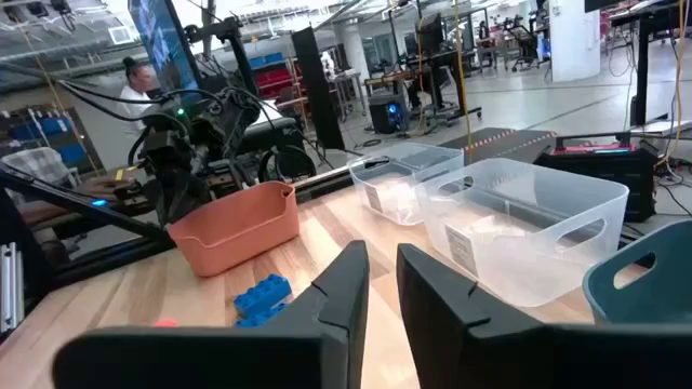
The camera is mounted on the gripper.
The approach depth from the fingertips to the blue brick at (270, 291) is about twenty-seven centimetres.
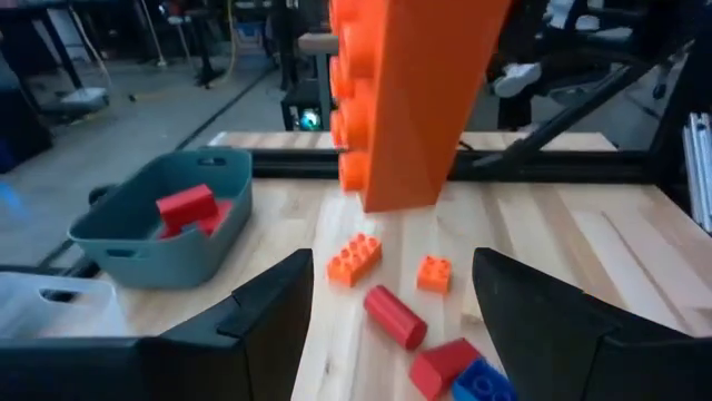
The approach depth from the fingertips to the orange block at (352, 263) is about twenty-five centimetres.
